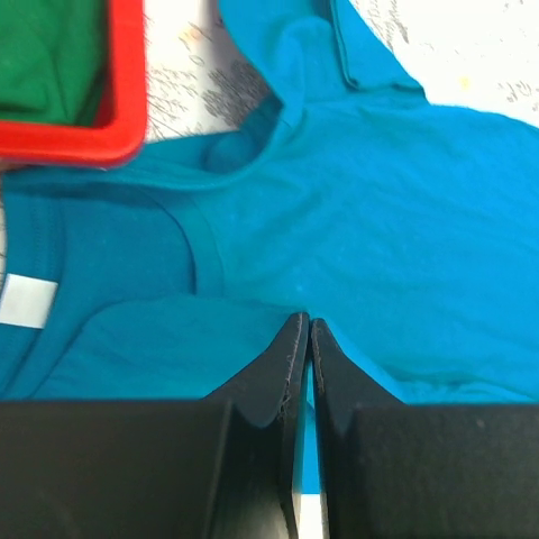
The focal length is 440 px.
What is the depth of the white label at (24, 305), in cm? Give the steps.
Physical size ≈ 2.6 cm
Endpoints: (21, 326), (30, 277)
Size in the image = √((30 - 21)² + (326 - 277)²) = 50 px
Distance = focal length × physical size / size in the image = 440 × 2.6 / 50 = 22.9 cm
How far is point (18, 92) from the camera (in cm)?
21.1
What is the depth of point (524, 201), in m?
0.393
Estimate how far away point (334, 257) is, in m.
0.309
